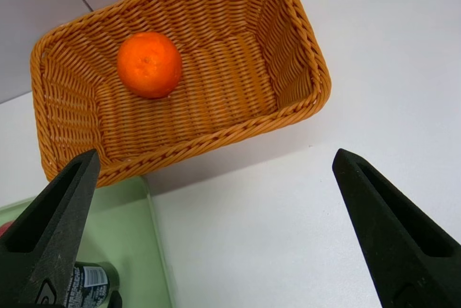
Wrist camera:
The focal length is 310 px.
Measured across, the orange near (x=150, y=65) comes to 71 mm.
Looking through the camera, the orange near (x=150, y=65) is about 322 mm away.
